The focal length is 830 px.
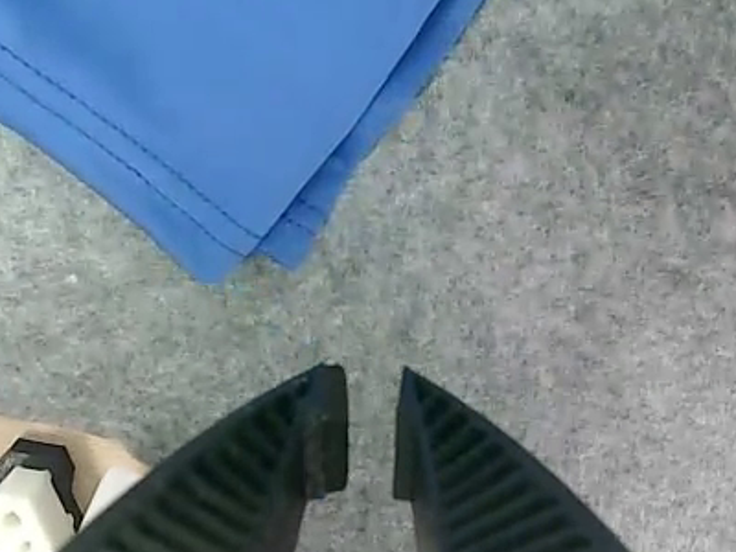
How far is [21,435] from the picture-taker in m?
0.242

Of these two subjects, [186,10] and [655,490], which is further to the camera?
[655,490]

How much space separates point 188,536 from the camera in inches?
3.72

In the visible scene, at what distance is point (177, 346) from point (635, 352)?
13.0 centimetres

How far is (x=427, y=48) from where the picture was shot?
0.211 meters

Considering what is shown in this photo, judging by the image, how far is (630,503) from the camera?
25.3 cm

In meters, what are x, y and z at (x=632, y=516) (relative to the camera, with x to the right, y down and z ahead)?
(0.081, 0.074, 0.254)

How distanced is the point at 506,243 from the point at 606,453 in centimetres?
7.3

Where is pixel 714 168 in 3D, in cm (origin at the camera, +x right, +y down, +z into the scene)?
(9.5, -3.0, 22.4)

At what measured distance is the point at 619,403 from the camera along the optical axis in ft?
0.798

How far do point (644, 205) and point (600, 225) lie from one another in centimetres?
1.3

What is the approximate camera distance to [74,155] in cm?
21.6

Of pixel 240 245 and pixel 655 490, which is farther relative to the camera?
pixel 655 490

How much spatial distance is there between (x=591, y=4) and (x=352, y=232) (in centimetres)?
8.6

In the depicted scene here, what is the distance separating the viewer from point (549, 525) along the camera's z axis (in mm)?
96

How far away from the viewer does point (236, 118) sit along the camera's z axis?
21.4cm

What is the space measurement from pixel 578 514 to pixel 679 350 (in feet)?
0.515

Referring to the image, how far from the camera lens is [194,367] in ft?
0.755

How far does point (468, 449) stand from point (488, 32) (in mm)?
132

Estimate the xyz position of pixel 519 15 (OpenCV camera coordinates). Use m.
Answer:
(0.039, -0.067, 0.209)
